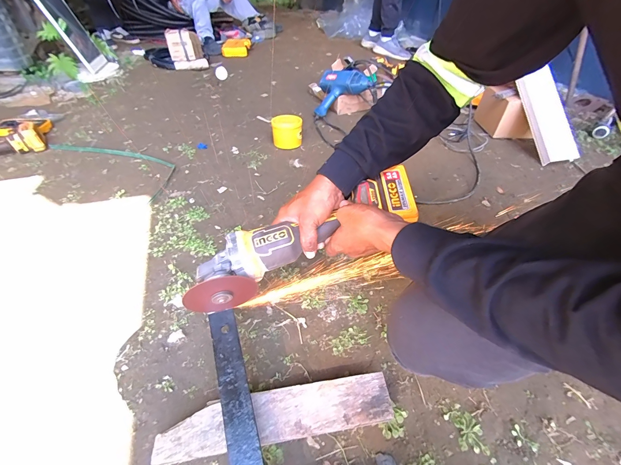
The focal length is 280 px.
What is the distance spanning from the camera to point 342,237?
0.387 m

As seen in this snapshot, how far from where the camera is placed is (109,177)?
91.5cm

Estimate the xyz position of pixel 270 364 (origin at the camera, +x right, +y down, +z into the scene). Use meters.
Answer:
(-0.069, 0.229, 0.492)

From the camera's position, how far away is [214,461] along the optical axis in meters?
0.393

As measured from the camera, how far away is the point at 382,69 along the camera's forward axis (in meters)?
1.354

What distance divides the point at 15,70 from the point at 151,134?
0.948 m

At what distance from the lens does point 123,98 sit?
1.385 meters

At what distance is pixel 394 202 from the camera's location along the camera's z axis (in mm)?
426

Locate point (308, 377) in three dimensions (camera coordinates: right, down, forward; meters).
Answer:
(-0.003, 0.245, 0.477)

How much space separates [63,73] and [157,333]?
164.8 cm

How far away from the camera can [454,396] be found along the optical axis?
1.508 feet

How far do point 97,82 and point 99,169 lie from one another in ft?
3.092

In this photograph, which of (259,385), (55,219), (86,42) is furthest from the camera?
(86,42)

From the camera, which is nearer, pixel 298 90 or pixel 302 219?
pixel 302 219

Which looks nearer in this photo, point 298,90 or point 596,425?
point 596,425

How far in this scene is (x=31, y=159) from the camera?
3.173 feet

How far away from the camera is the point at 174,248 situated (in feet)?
2.248

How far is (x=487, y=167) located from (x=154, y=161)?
115.5 cm

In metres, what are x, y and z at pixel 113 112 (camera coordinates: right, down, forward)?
(-0.903, -0.552, 1.298)

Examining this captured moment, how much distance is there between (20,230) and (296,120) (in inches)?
37.46

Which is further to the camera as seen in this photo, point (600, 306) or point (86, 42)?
point (86, 42)

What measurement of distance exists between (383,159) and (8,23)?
76.27 inches

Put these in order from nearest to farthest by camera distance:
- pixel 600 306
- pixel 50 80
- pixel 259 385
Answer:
pixel 600 306 → pixel 259 385 → pixel 50 80
